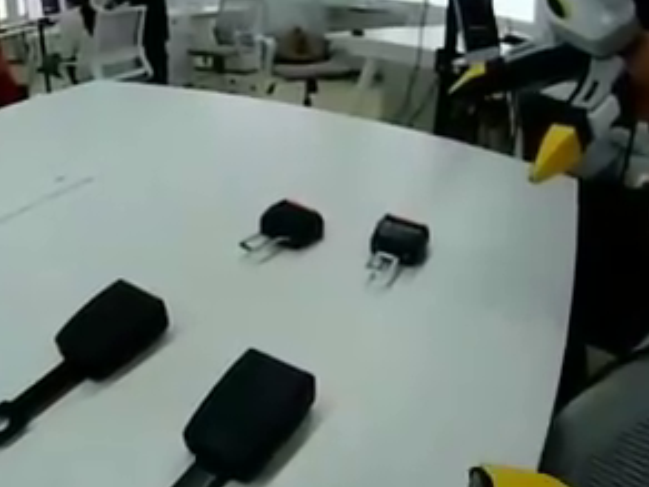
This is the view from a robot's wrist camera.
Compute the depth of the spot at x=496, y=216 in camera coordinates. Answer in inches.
21.5

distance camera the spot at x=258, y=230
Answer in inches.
18.3

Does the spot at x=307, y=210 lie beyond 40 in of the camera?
No.

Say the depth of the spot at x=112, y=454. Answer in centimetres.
22.9

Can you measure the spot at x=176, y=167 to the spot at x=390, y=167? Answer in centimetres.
29.0

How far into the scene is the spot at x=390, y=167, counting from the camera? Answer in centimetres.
64.8

